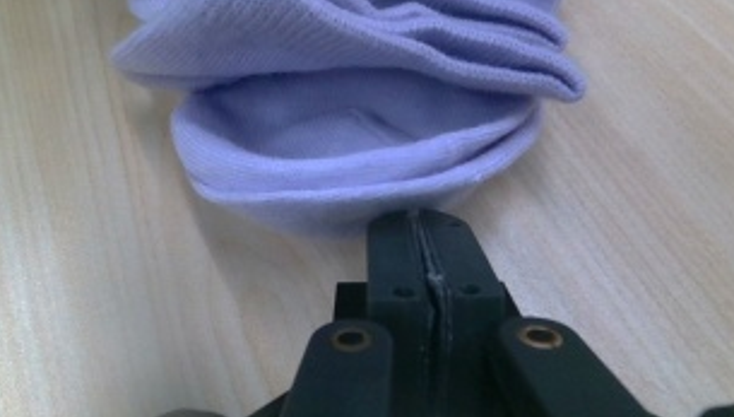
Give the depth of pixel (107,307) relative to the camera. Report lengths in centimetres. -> 11.6 centimetres
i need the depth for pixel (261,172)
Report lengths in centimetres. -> 9.3 centimetres
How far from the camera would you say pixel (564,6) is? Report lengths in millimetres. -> 139 millimetres
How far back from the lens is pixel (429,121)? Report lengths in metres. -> 0.103 metres
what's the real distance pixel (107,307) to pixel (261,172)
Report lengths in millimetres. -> 54 millimetres
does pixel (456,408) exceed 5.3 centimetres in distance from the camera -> yes
